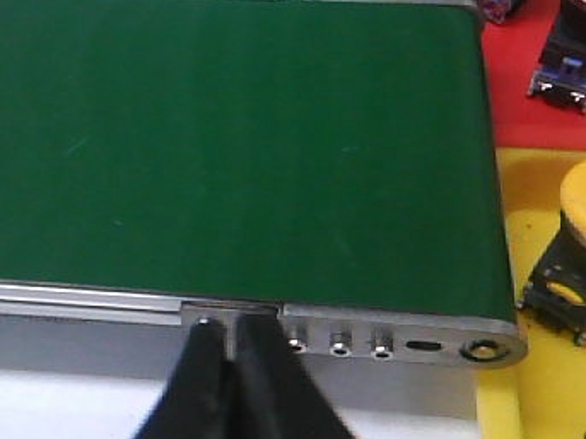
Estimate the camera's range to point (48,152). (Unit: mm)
314 millimetres
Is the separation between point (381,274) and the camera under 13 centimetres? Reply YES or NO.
NO
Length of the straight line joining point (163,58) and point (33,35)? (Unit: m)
0.058 metres
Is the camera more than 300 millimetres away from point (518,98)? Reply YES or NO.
YES
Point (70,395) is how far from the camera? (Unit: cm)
33.7 centimetres
